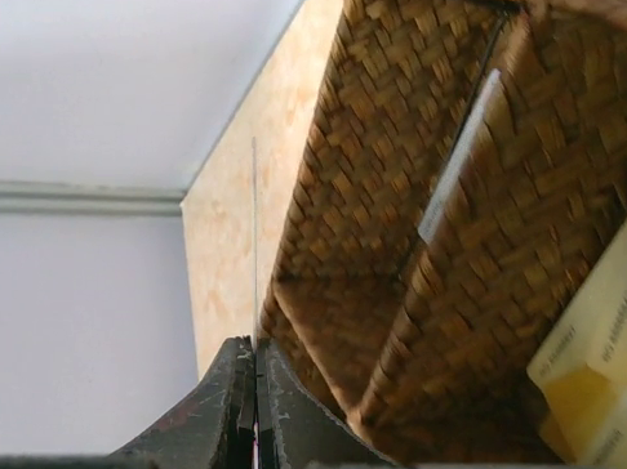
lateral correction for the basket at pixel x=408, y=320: right
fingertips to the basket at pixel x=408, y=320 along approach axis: 1 in
